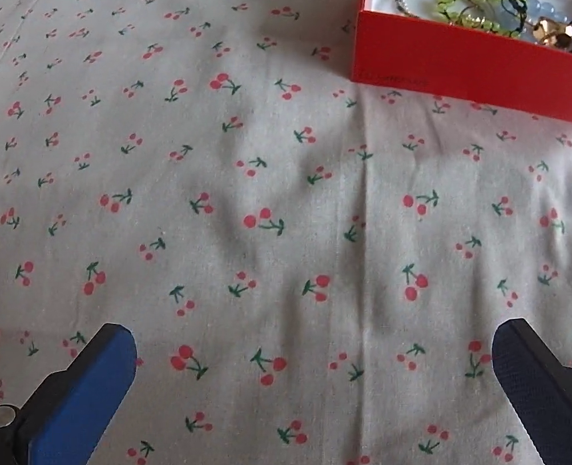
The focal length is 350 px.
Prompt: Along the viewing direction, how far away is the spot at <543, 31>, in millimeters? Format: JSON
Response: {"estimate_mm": 195}

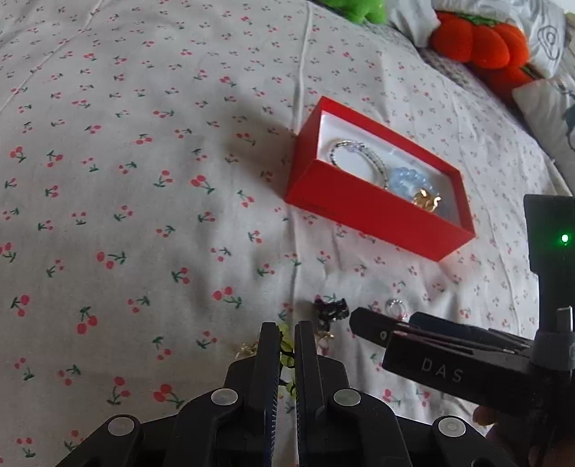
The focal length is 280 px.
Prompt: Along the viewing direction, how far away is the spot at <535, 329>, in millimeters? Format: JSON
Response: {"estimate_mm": 332}

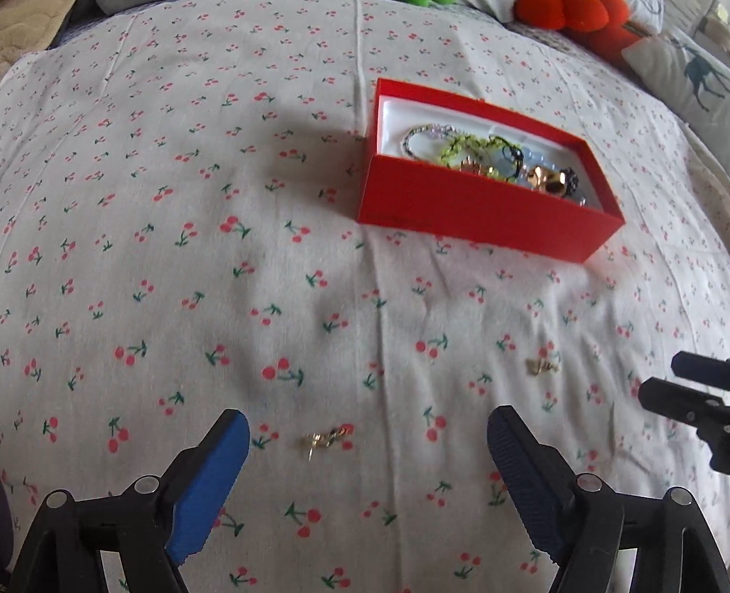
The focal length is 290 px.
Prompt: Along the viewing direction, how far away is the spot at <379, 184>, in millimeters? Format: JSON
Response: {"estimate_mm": 189}

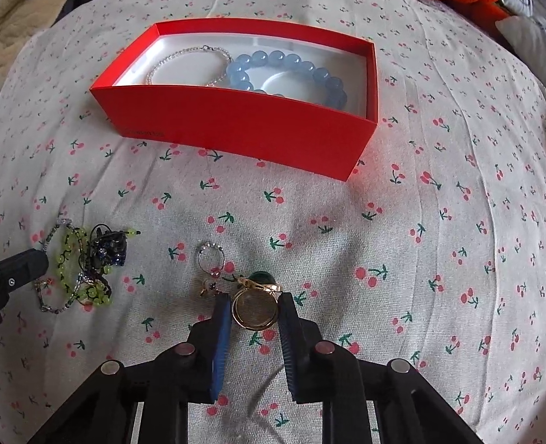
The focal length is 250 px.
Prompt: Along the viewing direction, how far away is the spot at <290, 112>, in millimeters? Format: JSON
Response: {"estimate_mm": 115}

